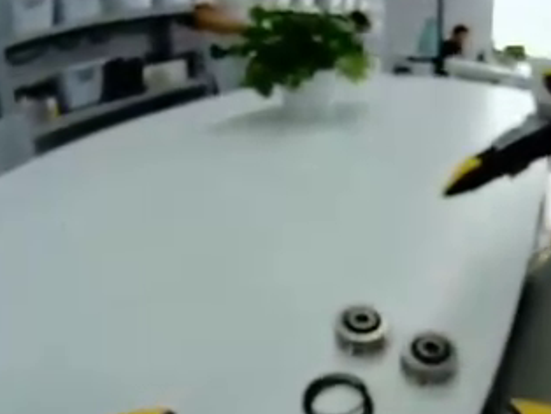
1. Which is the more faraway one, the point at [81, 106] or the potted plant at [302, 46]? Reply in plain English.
When the point at [81, 106] and the potted plant at [302, 46] are compared by camera distance, the farther is the point at [81, 106].
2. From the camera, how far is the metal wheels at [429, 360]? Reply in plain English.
From the viewpoint of this photo, the metal wheels at [429, 360] is 0.228 metres away.
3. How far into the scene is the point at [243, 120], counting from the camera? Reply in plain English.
In camera coordinates, the point at [243, 120] has a depth of 0.983 metres.
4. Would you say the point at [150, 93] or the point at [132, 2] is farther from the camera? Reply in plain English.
Of the point at [150, 93] and the point at [132, 2], the more remote from the camera is the point at [150, 93].
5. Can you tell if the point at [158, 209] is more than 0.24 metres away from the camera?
yes
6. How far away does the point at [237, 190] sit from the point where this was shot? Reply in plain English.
The point at [237, 190] sits 0.568 metres from the camera.
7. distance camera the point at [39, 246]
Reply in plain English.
Relative to the camera, the point at [39, 246] sits at a depth of 0.477 metres.
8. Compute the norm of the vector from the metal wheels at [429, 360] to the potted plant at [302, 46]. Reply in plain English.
The straight-line distance between the metal wheels at [429, 360] and the potted plant at [302, 46] is 0.770 metres.
